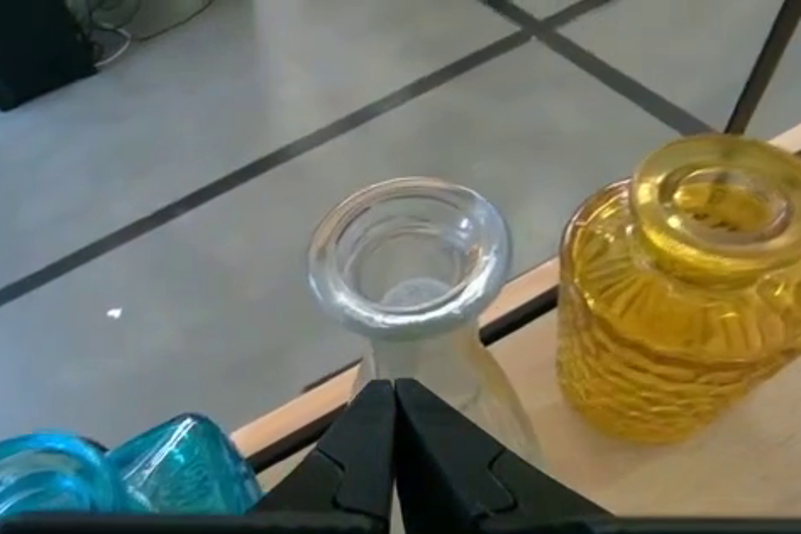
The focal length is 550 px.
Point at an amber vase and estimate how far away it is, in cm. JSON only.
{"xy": [700, 289], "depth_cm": 14.6}
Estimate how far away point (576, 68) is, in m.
1.710
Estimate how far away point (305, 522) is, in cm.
3.5
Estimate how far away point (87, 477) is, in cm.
10.3
